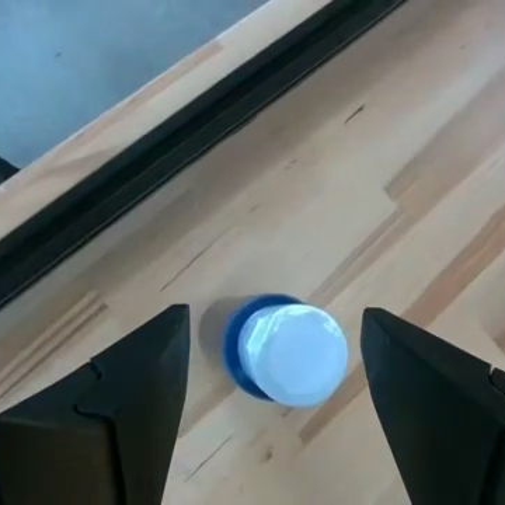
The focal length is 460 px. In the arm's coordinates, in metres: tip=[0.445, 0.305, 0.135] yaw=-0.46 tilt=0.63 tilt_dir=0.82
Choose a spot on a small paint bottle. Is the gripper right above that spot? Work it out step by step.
Small paint bottle: pixel (292, 355)
Going straight down, the gripper lands at: (269, 338)
Gap right in the image ≈ 0.006 m
Gap up in the image ≈ -0.005 m
Image right, in the arm's axes = (cos(yaw), sin(yaw)) = (cos(-0.46), sin(-0.46)) = (0.896, -0.444)
Image up, in the arm's axes = (-sin(yaw), cos(yaw)) = (0.444, 0.896)
Move = gap right * image right + gap up * image up = 0.006 * (0.896, -0.444) + (-0.005) * (0.444, 0.896) = (0.003, -0.007) m
Goal = tip + move = (0.445, 0.305) + (0.003, -0.007) = (0.448, 0.298) m
Distance to move = sqrt(0.003^2 + (-0.007)^2) = 0.008 m
Lined up (within 0.02 m)? 0.008 < 0.02, so yes
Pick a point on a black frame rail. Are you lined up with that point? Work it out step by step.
Black frame rail: pixel (136, 183)
Going straight down, the gripper lands at: (269, 338)
Gap right in the image ≈ -0.039 m
Gap up in the image ≈ 0.073 m
Image right, in the arm's axes = (cos(yaw), sin(yaw)) = (cos(-0.46), sin(-0.46)) = (0.896, -0.444)
Image up, in the arm's axes = (-sin(yaw), cos(yaw)) = (0.444, 0.896)
Move = gap right * image right + gap up * image up = -0.039 * (0.896, -0.444) + 0.073 * (0.444, 0.896) = (-0.003, 0.083) m
Goal = tip + move = (0.445, 0.305) + (-0.003, 0.083) = (0.442, 0.388) m
Distance to move = sqrt((-0.003)^2 + 0.083^2) = 0.083 m
Lined up (within 0.02 m)? 0.083 >= 0.02, so no
